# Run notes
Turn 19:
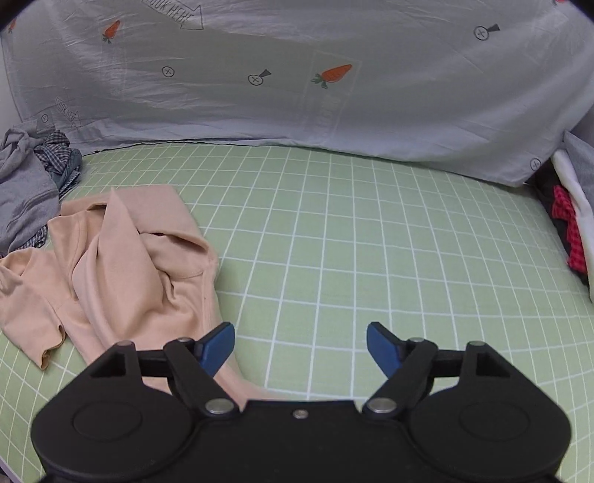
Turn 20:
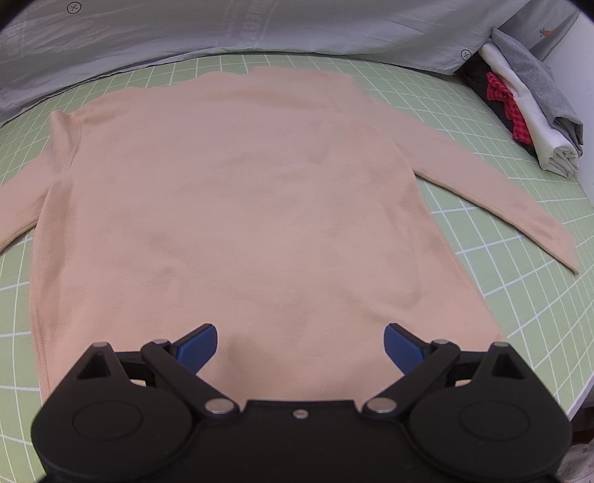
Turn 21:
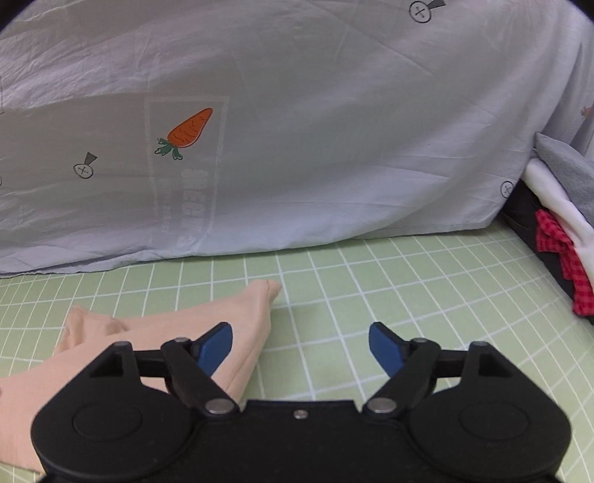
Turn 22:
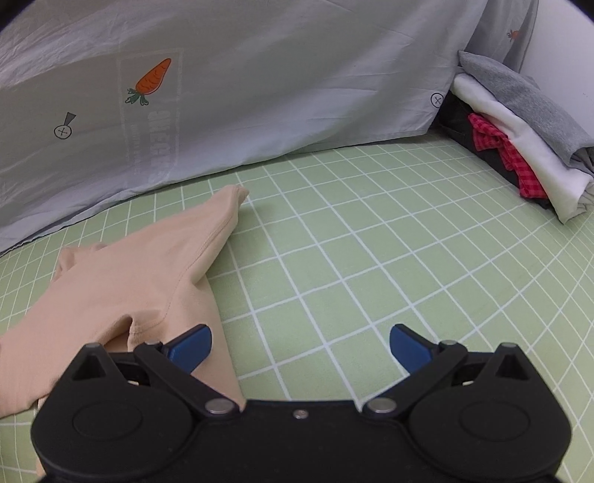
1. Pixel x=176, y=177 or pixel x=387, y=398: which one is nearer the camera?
pixel x=387, y=398
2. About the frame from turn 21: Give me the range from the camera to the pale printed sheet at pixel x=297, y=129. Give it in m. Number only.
0.257
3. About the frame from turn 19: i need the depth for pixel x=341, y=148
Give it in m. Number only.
0.478
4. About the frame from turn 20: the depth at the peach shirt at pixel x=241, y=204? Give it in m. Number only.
0.211
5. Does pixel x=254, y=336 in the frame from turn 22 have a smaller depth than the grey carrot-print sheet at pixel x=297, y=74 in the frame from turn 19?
yep
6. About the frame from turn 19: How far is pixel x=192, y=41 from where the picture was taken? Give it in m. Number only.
0.345
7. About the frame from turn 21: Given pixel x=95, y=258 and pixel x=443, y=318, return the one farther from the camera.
pixel x=95, y=258
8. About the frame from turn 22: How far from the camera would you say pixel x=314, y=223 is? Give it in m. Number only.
0.274
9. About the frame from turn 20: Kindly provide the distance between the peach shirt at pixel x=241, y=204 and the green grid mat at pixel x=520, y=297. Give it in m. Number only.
0.284
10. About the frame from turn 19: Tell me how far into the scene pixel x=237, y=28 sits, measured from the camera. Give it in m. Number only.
0.320
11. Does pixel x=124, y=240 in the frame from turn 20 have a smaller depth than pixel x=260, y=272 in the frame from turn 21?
yep
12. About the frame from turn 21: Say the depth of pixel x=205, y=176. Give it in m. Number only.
0.278
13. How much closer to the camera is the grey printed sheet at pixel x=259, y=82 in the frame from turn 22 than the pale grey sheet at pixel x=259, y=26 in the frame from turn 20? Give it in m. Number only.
0.048
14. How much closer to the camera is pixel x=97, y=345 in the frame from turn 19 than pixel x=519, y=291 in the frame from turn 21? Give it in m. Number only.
0.051
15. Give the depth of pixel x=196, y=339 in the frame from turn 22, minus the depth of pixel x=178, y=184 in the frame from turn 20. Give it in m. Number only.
-0.105
